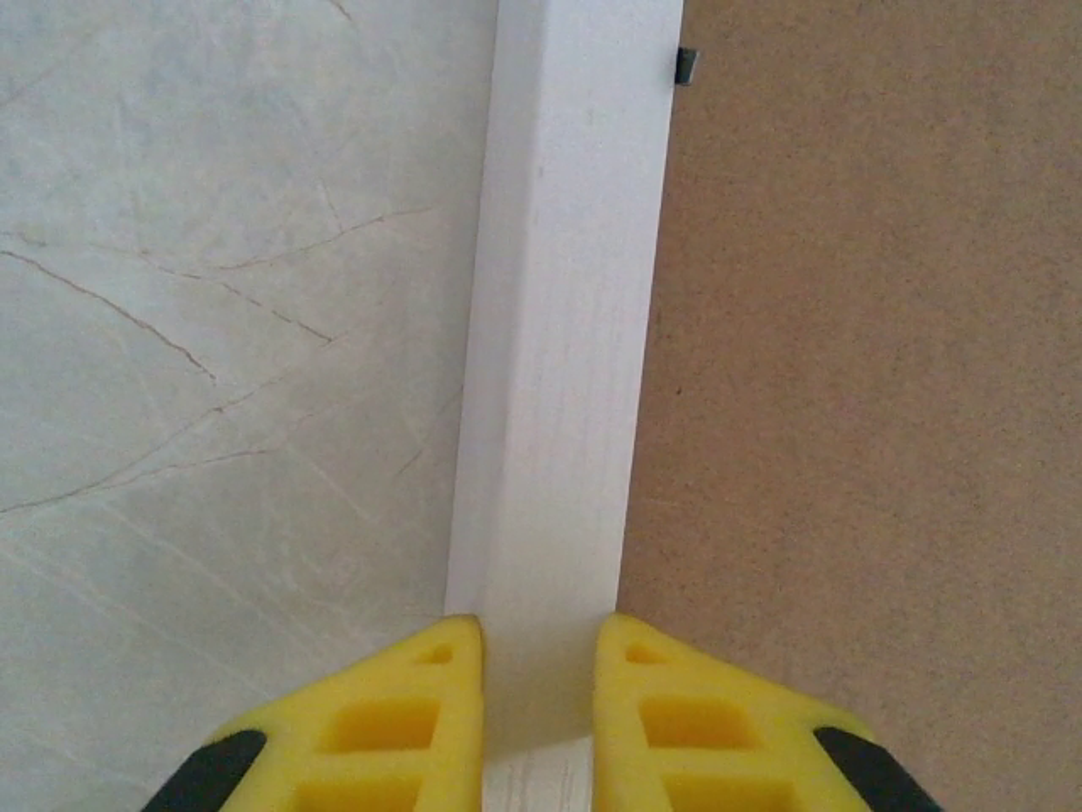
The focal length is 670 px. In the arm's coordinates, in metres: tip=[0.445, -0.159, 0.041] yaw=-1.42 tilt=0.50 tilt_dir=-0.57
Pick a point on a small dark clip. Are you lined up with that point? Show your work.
Small dark clip: at (685, 54)
Where the gripper would land: (537, 659)
Offset right in the picture ≈ 0.017 m
Offset up in the picture ≈ 0.080 m
Picture right, in the arm's axes = (cos(yaw), sin(yaw)) = (cos(-1.42), sin(-1.42)) = (0.150, -0.989)
Picture up, in the arm's axes = (-sin(yaw), cos(yaw)) = (0.989, 0.150)
Move = offset right × picture right + offset up × picture up = 0.017 × (0.150, -0.989) + 0.080 × (0.989, 0.150) = (0.082, -0.005) m
New position = tip + move = (0.445, -0.159) + (0.082, -0.005) = (0.527, -0.164) m
Distance to move = √(0.082² + (-0.005)²) = 0.082 m
Lined up (within 0.02 m)? 0.082 ≥ 0.02, so no
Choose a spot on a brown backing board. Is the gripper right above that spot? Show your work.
Brown backing board: at (854, 520)
Where the gripper would land: (537, 659)
Offset right in the picture ≈ 0.068 m
Offset up in the picture ≈ 0.010 m
Picture right, in the arm's axes = (cos(yaw), sin(yaw)) = (cos(-1.42), sin(-1.42)) = (0.150, -0.989)
Picture up, in the arm's axes = (-sin(yaw), cos(yaw)) = (0.989, 0.150)
Move = offset right × picture right + offset up × picture up = 0.068 × (0.150, -0.989) + 0.010 × (0.989, 0.150) = (0.020, -0.066) m
New position = tip + move = (0.445, -0.159) + (0.020, -0.066) = (0.465, -0.225) m
Distance to move = √(0.020² + (-0.066)²) = 0.069 m
Lined up (within 0.02 m)? 0.069 ≥ 0.02, so no
